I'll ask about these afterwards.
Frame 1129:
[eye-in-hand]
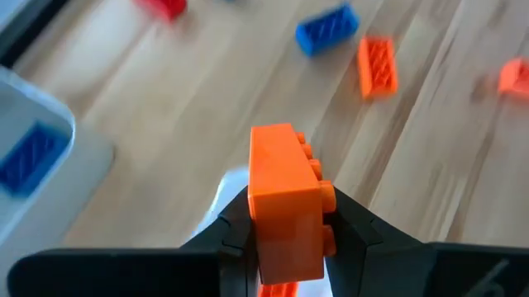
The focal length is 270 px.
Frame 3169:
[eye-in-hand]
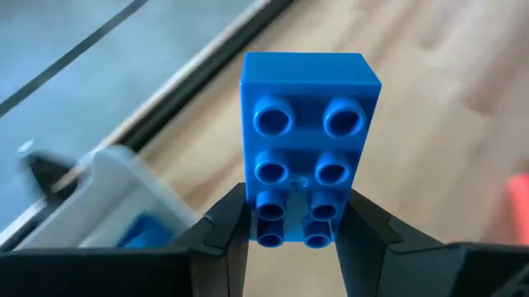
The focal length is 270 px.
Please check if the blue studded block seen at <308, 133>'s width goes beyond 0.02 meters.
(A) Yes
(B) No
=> (A) Yes
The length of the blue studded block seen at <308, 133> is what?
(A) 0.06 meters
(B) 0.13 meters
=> (A) 0.06 meters
